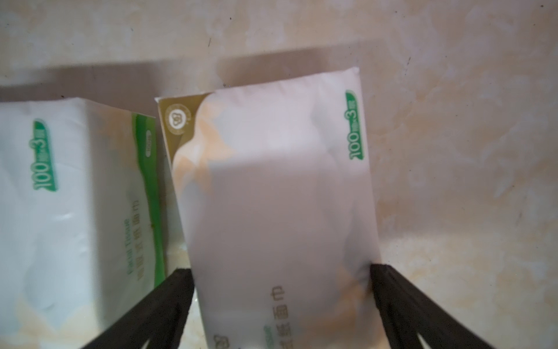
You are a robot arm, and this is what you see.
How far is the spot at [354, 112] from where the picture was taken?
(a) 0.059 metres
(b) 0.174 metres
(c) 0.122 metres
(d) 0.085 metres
(d)
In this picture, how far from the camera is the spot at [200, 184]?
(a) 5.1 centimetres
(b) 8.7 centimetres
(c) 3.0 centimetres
(b)
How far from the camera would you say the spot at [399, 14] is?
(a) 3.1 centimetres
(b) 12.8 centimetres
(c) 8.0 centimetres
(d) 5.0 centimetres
(b)
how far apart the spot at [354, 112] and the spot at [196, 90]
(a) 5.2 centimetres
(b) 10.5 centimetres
(b)
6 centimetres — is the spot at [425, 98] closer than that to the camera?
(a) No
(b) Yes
(a)
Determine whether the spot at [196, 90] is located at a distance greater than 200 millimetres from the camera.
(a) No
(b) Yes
(a)
